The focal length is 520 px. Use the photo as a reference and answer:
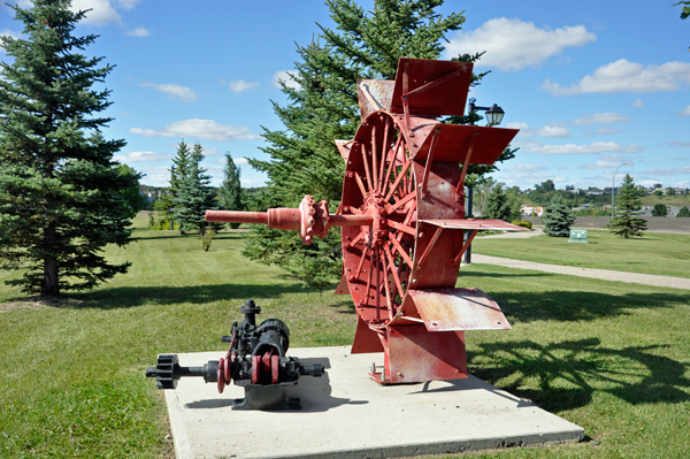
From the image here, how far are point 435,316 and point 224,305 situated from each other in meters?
8.76

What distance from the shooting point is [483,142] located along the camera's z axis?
541 centimetres

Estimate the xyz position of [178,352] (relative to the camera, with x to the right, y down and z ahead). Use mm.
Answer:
(-2711, 2007, 8500)

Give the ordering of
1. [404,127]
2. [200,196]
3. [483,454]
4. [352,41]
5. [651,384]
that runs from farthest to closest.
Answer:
[200,196] → [352,41] → [651,384] → [404,127] → [483,454]

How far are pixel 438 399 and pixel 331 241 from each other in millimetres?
5500

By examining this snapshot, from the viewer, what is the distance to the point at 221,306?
12758 mm

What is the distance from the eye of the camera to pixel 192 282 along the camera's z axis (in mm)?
17188

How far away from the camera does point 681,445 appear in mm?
4992

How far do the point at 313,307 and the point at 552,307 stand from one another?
567 centimetres

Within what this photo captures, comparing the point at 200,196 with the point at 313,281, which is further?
the point at 200,196

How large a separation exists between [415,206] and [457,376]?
2.00 meters

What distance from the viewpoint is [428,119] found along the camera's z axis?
20.1 feet

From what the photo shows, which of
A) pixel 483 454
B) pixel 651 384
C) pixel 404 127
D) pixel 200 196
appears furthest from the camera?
pixel 200 196

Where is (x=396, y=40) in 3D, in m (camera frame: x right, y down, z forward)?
(1.03, -3.78, 10.45)

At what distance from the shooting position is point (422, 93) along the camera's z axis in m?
5.96

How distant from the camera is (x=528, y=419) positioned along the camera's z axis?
17.7 ft

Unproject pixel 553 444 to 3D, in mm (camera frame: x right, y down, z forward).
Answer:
(2026, 2088, 5059)

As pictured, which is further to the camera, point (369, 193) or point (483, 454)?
point (369, 193)

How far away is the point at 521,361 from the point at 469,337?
170 cm

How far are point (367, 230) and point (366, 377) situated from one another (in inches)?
76.0

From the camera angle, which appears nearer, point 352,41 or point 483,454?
point 483,454

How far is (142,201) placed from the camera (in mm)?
50906

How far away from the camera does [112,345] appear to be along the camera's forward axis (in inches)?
359
